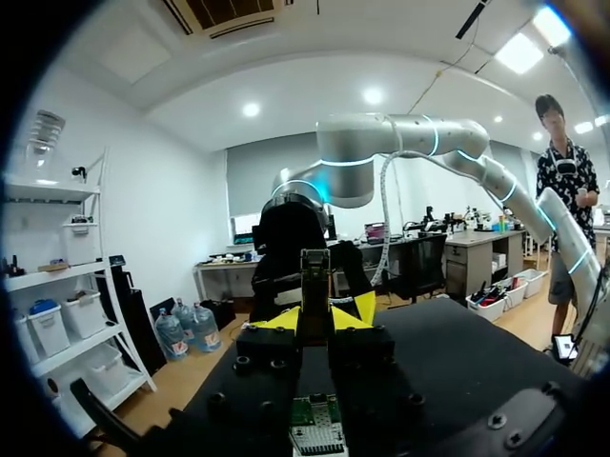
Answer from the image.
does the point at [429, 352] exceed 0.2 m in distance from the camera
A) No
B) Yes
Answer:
B
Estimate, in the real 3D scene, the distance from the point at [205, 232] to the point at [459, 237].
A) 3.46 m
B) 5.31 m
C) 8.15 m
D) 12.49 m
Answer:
A
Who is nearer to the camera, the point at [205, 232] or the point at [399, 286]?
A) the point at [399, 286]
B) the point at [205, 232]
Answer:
A
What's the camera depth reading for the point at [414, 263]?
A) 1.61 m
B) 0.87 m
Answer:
A
